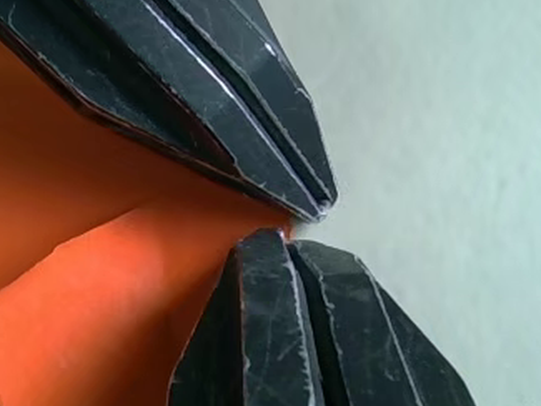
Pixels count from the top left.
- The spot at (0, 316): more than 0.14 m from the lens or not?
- no
